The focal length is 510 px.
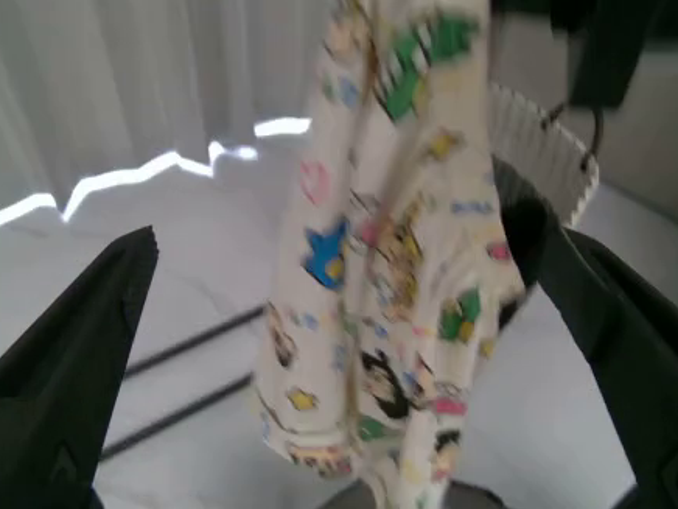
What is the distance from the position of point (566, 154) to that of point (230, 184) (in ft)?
3.06

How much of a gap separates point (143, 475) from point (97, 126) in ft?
3.10

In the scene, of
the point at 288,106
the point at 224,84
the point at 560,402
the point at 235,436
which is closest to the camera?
the point at 235,436

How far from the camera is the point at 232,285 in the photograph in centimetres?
122.0

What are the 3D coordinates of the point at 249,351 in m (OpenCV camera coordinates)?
(-0.192, 0.207, 1.079)

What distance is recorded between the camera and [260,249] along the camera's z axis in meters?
1.32

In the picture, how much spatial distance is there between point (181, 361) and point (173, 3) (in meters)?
0.88

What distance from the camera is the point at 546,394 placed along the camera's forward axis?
107.2cm

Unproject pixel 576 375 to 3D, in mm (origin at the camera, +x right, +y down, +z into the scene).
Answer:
(506, 260, 1113)

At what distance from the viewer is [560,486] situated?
0.94m

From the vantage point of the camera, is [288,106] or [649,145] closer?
[649,145]

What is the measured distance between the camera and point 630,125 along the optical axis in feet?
4.98

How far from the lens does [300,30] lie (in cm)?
153.8

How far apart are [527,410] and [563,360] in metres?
0.17

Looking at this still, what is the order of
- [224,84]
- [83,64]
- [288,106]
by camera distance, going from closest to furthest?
[83,64] → [224,84] → [288,106]

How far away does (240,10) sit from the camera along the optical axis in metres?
1.33

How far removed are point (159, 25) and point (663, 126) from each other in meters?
1.39

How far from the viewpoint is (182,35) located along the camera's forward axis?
1.30m

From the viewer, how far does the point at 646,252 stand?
141.1cm

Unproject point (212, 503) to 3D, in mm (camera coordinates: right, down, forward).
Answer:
(-217, 425, 851)

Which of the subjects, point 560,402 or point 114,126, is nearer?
point 560,402

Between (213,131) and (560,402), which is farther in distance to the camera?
(213,131)

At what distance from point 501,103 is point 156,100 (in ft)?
3.07
